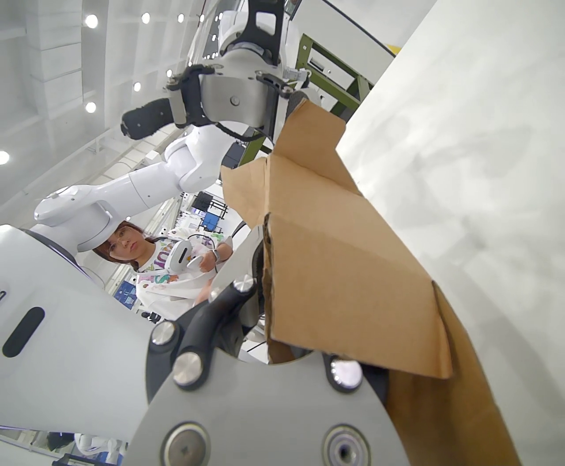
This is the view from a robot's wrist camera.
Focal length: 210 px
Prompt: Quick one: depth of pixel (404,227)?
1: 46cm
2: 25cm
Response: 2

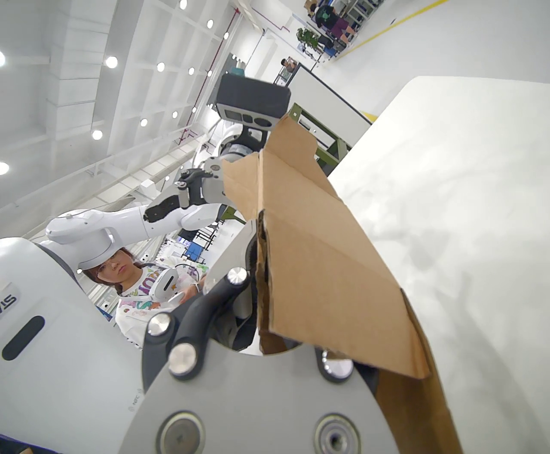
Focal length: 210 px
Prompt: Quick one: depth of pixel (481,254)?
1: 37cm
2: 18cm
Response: 2

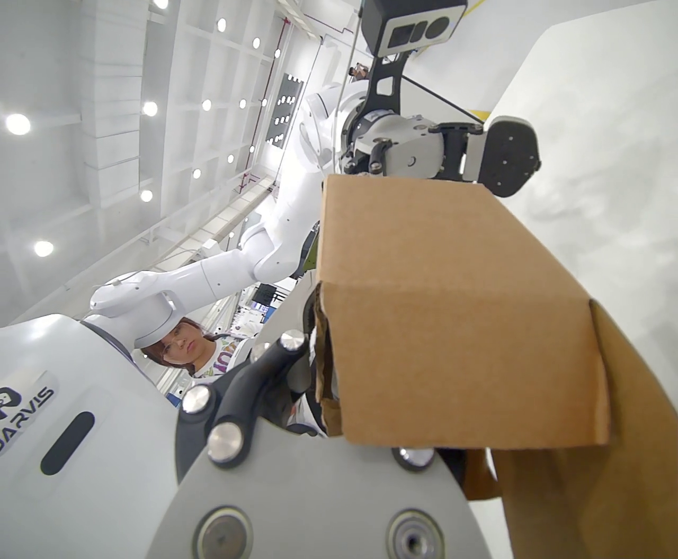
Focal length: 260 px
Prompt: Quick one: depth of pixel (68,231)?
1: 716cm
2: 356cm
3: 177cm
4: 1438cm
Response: 2

